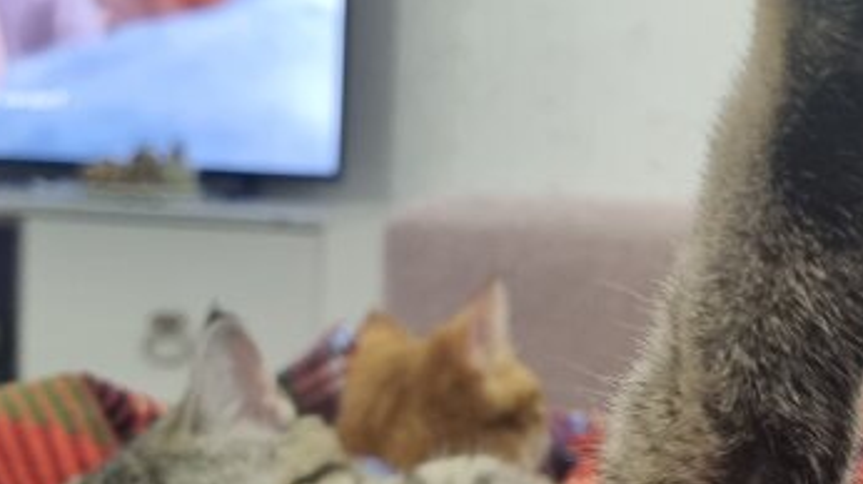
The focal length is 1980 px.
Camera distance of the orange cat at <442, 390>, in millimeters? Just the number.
996
